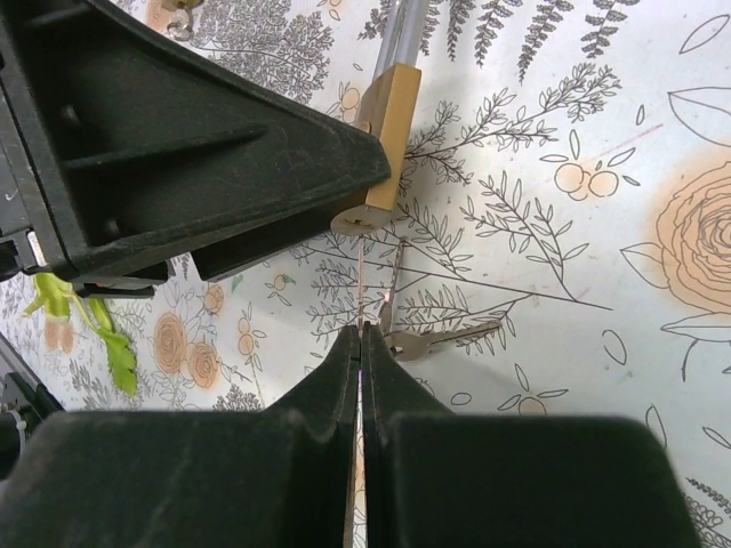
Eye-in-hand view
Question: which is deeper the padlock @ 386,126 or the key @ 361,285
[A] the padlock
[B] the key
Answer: B

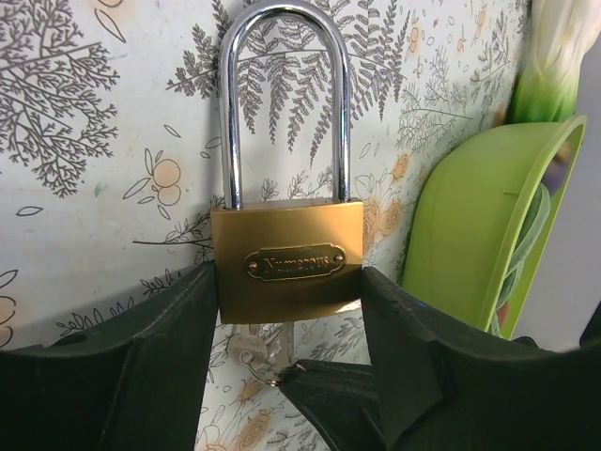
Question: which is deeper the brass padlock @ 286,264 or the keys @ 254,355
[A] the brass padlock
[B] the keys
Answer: B

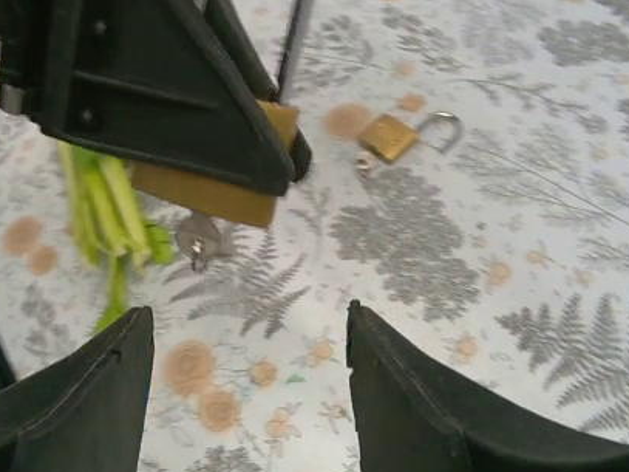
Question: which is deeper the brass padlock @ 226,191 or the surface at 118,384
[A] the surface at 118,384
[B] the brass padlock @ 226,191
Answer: B

